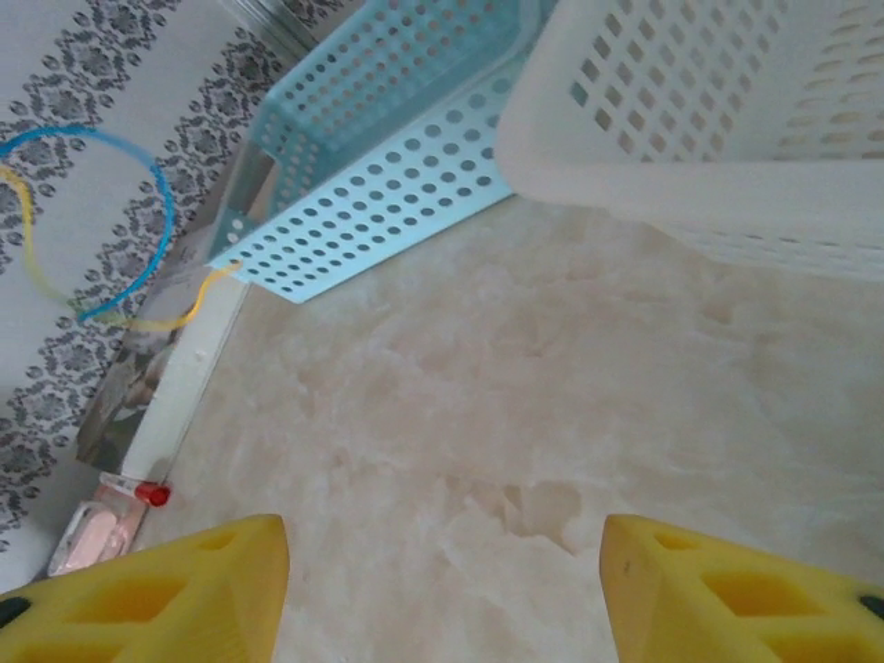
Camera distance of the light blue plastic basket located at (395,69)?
0.473 metres
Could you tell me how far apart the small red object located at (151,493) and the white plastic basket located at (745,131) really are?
0.487 metres
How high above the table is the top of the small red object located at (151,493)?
0.015 metres
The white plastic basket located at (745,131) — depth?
0.229 metres
